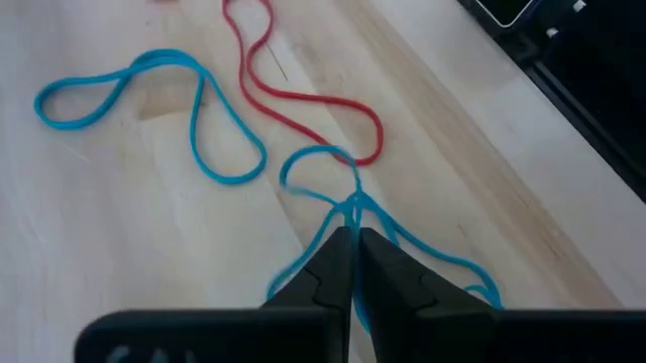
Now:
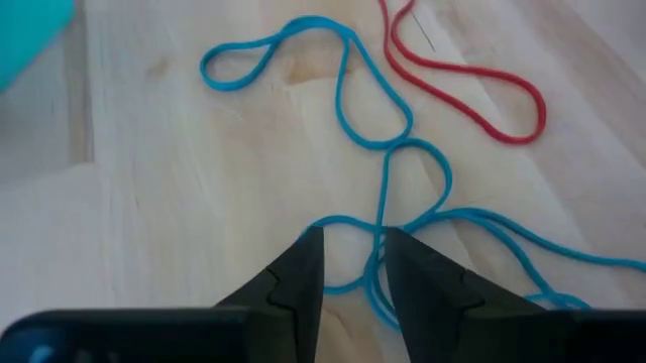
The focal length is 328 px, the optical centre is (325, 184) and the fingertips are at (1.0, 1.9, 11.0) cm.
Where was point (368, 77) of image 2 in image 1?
[223, 110]
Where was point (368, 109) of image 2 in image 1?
[223, 143]
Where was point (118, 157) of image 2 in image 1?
out of view
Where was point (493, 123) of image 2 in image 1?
[339, 147]
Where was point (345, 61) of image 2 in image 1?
[200, 95]
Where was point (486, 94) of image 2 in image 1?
[333, 120]
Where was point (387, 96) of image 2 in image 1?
[240, 129]
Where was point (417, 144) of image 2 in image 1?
[271, 174]
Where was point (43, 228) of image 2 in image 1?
out of view
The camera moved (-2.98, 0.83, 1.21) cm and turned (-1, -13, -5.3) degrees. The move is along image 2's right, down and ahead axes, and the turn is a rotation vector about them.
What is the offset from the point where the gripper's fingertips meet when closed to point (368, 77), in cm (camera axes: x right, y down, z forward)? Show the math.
Same point in image 1: (223, 110)
Lens distortion: small
Without the rotation = (223, 110) rotated by (1, 13, 5.3) degrees = (307, 102)
Parallax in x = 307 - 368 = -61 px
Pixels from centre = 307 - 325 = -18 px
Depth = (focal length · move right - pixels from centre · move ahead) / parallax = (328 · (-2.98) - (-18) · 1.21) / (-61) = (-977.44 - (-21.78)) / (-61) = -955.66 / (-61) = 15.7 cm
Right of the camera = (x - centre x) · depth / focal length = (368 - 325) · 15.7 / 328 = 2.1 cm
Down from the camera = (y - centre y) · depth / focal length = (77 - 184) · 15.7 / 328 = -5.1 cm
From the fingertips = (right, down, depth) - fingertips = (2.1, -5.1, 15.7) - (1.0, 1.9, 11.0) = (1.1, -7.0, 4.7) cm
Would closing now pinch that exact spot? no
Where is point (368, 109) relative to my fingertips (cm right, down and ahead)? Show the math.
Same point in image 1: (223, 143)
Lens distortion: small
Without the rotation = (223, 143) rotated by (1, 13, 5.3) degrees = (304, 133)
Parallax in x = 304 - 368 = -64 px
Pixels from centre = 304 - 325 = -21 px
Depth = (focal length · move right - pixels from centre · move ahead) / parallax = (328 · (-2.98) - (-21) · 1.21) / (-64) = (-977.44 - (-25.41)) / (-64) = -952.03 / (-64) = 14.9 cm
Right of the camera = (x - centre x) · depth / focal length = (368 - 325) · 14.9 / 328 = 2.0 cm
Down from the camera = (y - centre y) · depth / focal length = (109 - 184) · 14.9 / 328 = -3.4 cm
From the fingertips = (right, down, depth) - fingertips = (2.0, -3.4, 14.9) - (1.0, 1.9, 11.0) = (1.0, -5.3, 3.9) cm
Would closing now pinch that exact spot? no
